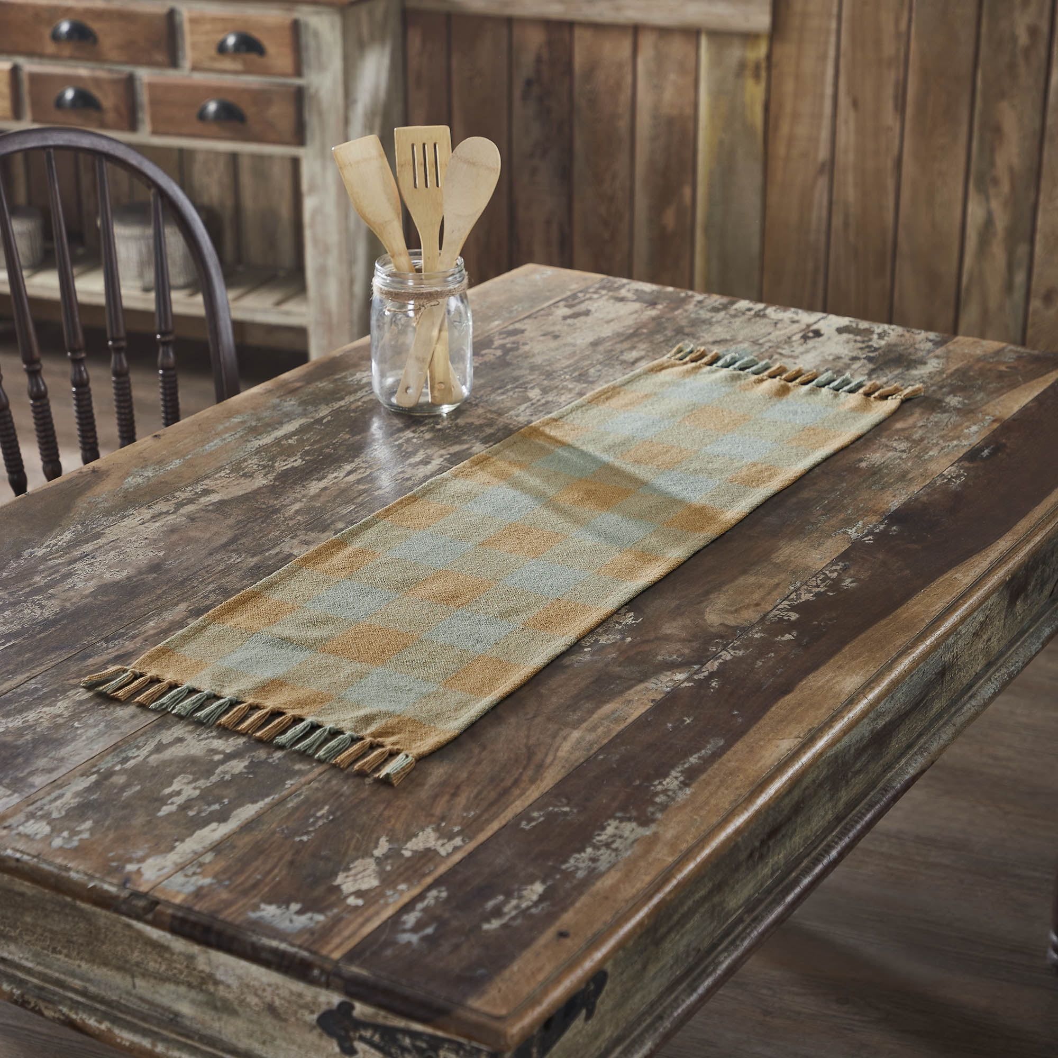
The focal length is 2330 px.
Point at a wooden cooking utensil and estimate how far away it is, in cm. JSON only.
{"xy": [457, 225], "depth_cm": 195.4}
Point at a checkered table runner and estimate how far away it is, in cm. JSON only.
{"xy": [501, 559], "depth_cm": 174.2}
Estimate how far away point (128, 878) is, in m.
1.422
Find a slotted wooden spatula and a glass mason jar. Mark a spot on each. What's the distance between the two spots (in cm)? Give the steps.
Slotted wooden spatula: pixel (427, 220), depth ~ 194.7 cm
Glass mason jar: pixel (420, 338), depth ~ 195.6 cm
Offset in the image plane ~ 9.9 cm
Depth offset = 195.6 - 194.7 = 0.9 cm
Total distance = sqrt(offset in the image plane**2 + depth offset**2) = sqrt(9.9**2 + 0.9**2) = 9.9 cm
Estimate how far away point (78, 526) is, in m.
1.805
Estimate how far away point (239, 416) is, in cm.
200.5
